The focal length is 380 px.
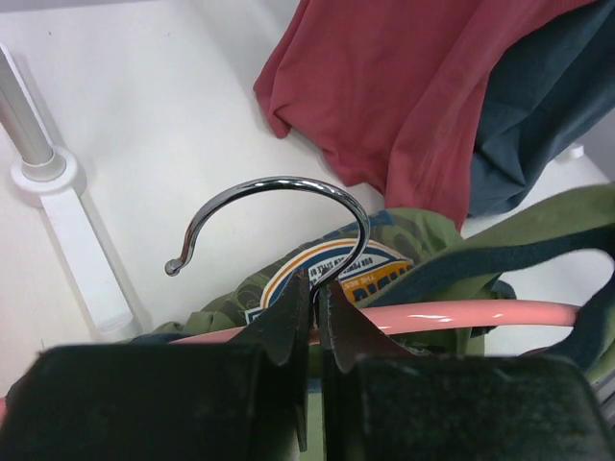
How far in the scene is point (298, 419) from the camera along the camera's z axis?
2.47 inches

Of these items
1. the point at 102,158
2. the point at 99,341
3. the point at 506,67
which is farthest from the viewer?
the point at 102,158

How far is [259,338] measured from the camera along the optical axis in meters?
0.08

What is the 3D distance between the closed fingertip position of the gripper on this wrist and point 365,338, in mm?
69

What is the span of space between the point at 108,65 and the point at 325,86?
27.5 centimetres

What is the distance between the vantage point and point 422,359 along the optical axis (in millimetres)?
33

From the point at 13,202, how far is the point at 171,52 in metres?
0.27

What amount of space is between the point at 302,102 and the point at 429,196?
0.18 meters

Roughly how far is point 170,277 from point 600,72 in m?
0.44

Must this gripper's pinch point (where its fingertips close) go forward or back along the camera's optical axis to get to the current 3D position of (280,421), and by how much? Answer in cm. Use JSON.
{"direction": "back", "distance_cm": 9.3}

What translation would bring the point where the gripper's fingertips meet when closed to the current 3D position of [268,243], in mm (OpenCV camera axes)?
(-47, -6, 249)

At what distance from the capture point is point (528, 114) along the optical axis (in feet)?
1.31

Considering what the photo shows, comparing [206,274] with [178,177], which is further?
[178,177]

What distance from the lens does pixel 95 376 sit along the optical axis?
3.3cm

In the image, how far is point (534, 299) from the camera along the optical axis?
0.45 metres

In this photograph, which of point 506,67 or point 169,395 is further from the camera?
point 506,67

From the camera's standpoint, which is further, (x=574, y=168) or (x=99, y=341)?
(x=574, y=168)

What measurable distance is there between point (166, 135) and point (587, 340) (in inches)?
16.81

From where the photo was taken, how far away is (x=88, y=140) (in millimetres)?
408

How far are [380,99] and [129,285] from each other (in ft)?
1.05

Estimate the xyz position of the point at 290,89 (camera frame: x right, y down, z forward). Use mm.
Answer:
(-25, -166, 439)

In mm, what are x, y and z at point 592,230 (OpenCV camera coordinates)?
(123, -1, 163)

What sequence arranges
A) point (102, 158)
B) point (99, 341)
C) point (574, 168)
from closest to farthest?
point (99, 341), point (102, 158), point (574, 168)

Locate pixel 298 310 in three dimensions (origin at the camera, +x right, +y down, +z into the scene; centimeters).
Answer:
(-0.4, 2.1, 9.9)

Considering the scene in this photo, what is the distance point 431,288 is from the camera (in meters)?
0.18

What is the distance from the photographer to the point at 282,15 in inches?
23.11

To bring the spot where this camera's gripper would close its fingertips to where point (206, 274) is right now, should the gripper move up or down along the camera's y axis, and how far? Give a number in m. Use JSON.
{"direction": "down", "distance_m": 0.023}
